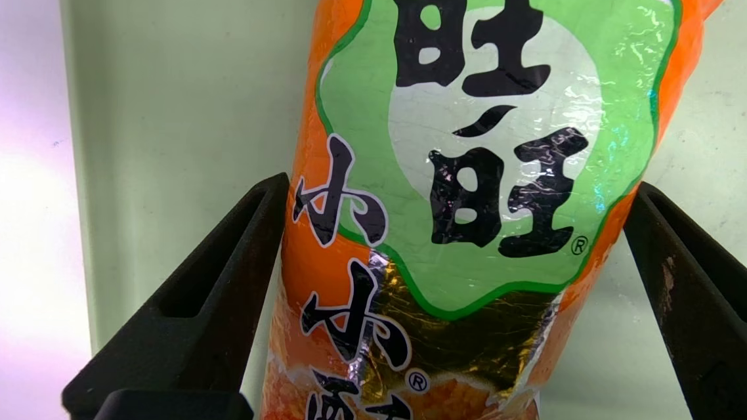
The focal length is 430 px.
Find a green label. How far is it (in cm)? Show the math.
Location: (491, 76)
Endpoints: (345, 144), (654, 144)
Size in the image = 654 - 345 = 309 px
True size ≈ 6.0 cm
Depth = focal length · true size / size in the image = 430 · 6.0 / 309 = 8.3 cm
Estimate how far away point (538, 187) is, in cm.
7.8
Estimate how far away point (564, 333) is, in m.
0.095
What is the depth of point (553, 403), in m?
0.146
